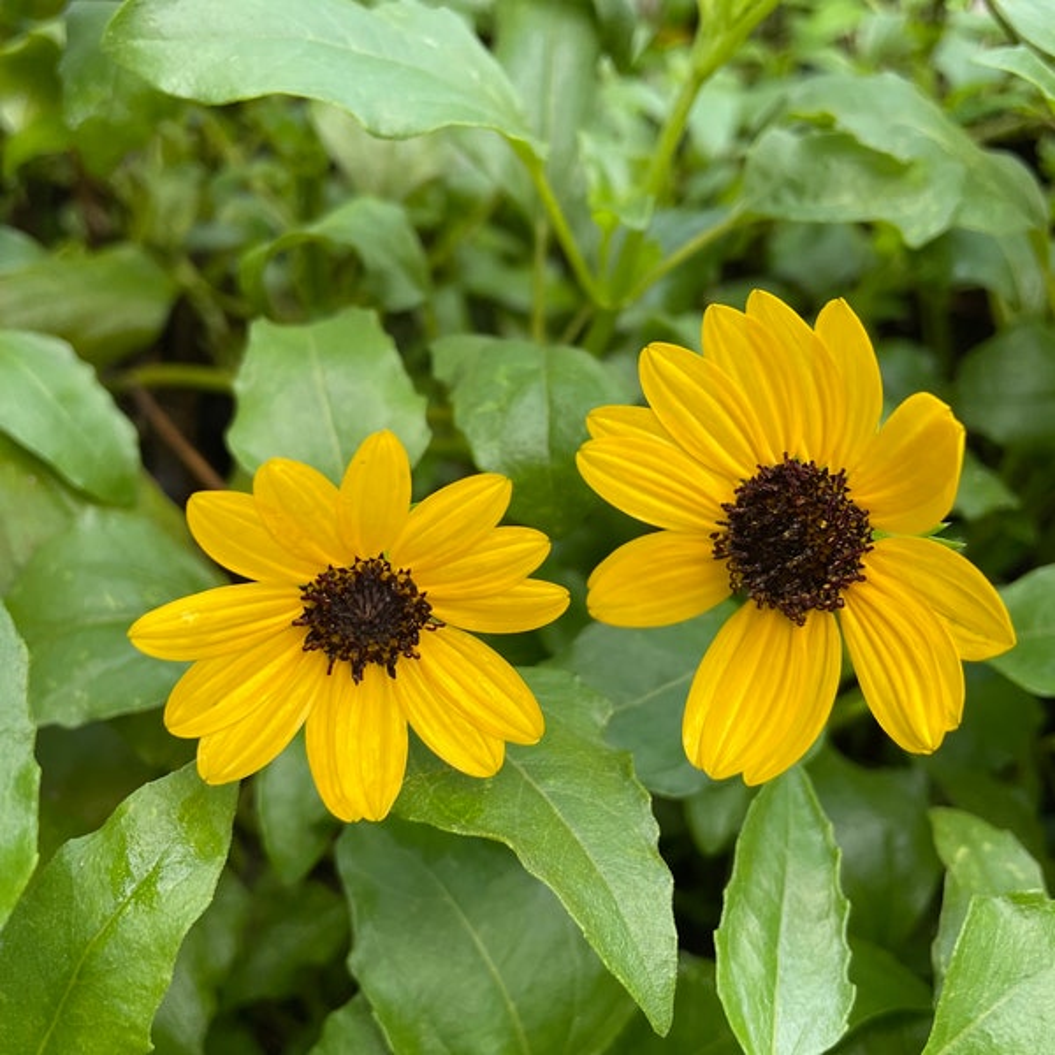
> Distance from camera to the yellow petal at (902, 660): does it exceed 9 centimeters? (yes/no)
Yes.
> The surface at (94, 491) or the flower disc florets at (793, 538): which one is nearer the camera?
Looks like the flower disc florets at (793, 538).
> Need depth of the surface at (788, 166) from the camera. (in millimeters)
256 millimeters.
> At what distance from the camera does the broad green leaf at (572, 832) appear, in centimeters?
20.1 centimeters from the camera.
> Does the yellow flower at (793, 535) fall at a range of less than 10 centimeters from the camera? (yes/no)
No.
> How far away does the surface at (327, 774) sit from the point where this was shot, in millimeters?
203 millimeters.
